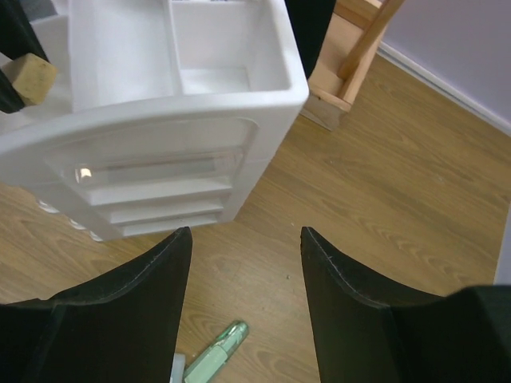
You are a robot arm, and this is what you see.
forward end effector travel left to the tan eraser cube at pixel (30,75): 5.4 centimetres
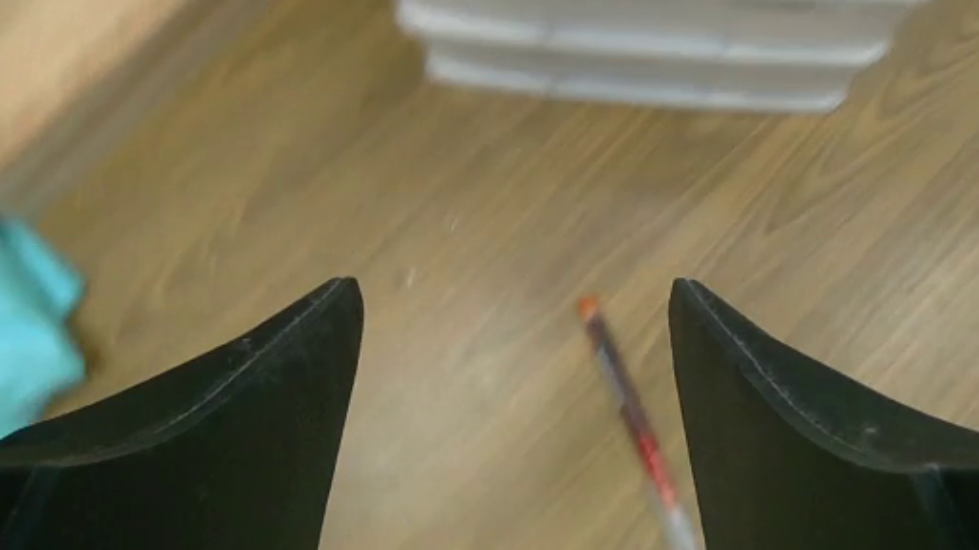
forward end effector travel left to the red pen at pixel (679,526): 3.3 centimetres
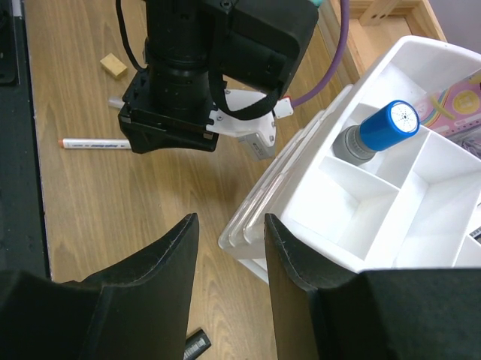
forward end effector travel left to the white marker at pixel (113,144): 21.7 centimetres
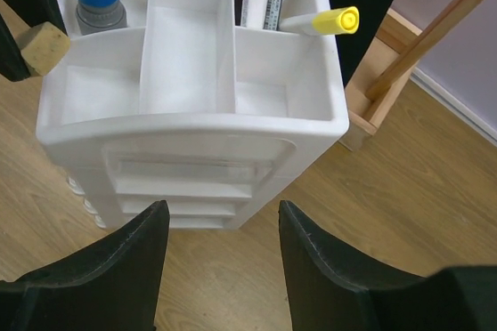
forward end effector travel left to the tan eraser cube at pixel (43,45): 5.2 centimetres
